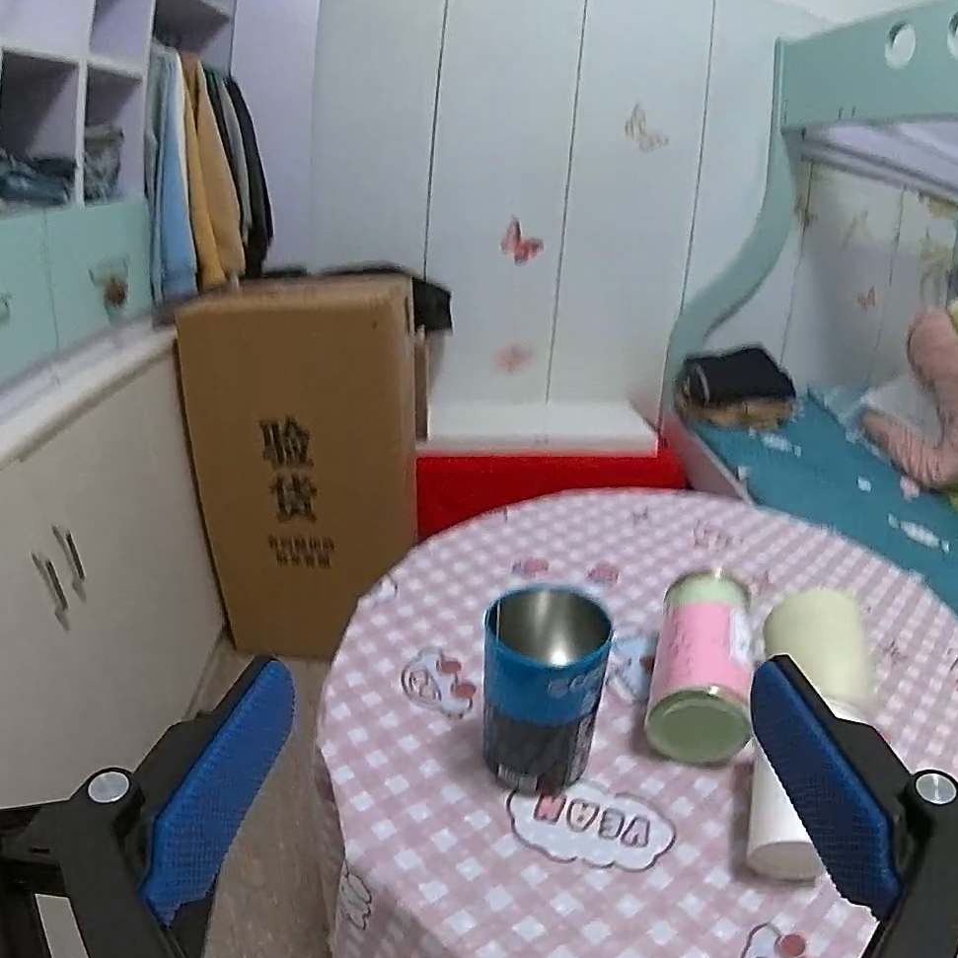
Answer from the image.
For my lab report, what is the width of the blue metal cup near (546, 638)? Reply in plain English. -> I'd estimate 2.4 inches.
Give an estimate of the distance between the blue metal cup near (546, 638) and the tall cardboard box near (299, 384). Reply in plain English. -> I get 35.6 inches.
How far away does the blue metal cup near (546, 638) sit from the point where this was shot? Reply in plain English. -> Its depth is about 12.4 inches.
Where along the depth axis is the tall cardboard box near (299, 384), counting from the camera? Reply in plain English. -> I'd estimate 41.8 inches.
